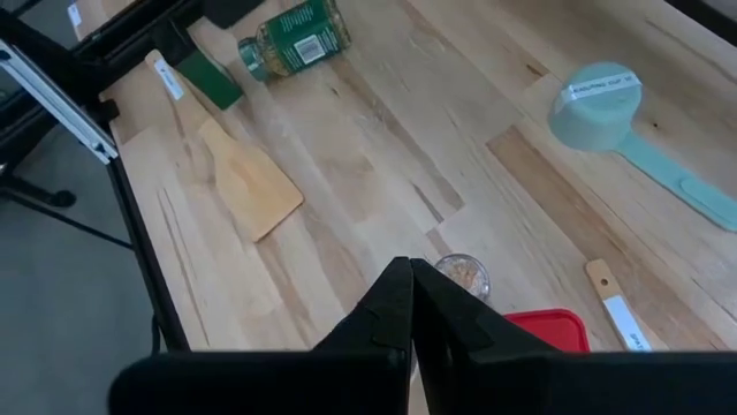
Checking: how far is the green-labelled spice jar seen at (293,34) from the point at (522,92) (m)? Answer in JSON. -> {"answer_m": 0.226}
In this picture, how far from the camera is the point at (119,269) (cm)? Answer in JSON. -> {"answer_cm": 131.8}
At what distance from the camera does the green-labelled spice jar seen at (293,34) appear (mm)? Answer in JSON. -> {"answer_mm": 366}
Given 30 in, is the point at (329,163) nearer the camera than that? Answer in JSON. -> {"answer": true}
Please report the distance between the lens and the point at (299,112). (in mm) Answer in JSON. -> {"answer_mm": 384}
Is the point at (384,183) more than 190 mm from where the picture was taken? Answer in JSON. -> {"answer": true}
